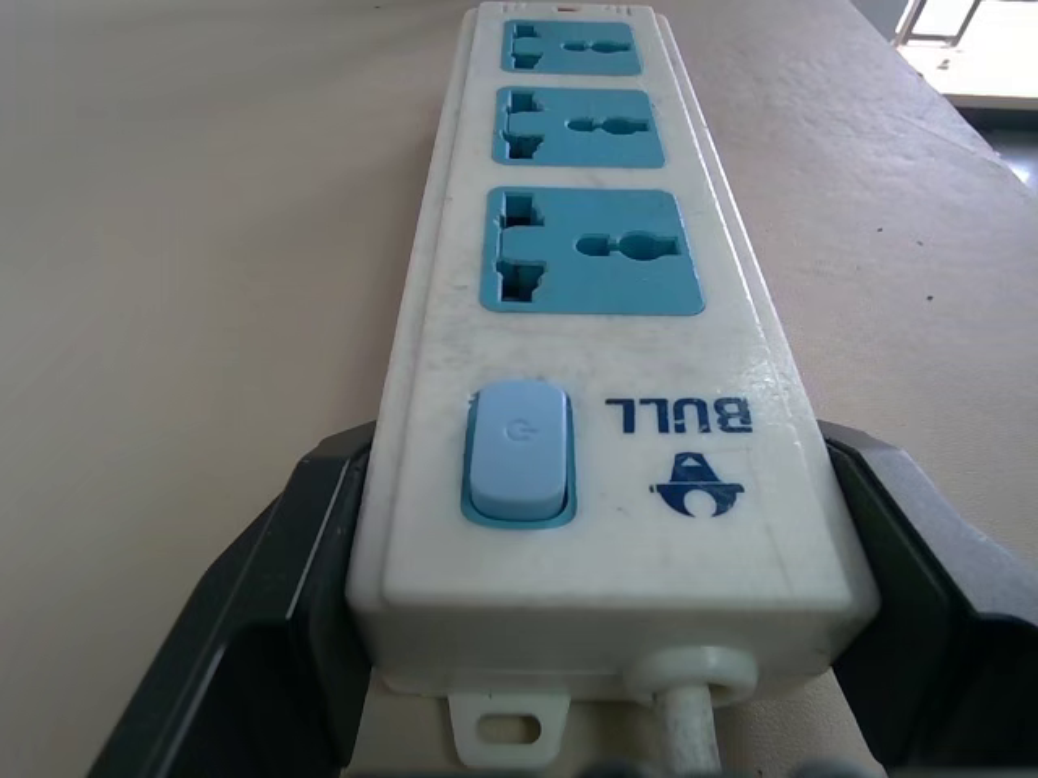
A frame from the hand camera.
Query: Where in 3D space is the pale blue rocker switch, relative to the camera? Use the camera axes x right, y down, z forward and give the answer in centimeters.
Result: (0.0, 0.7, 7.3)
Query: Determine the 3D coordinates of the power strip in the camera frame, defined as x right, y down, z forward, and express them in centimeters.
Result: (1.1, -0.5, 8.7)
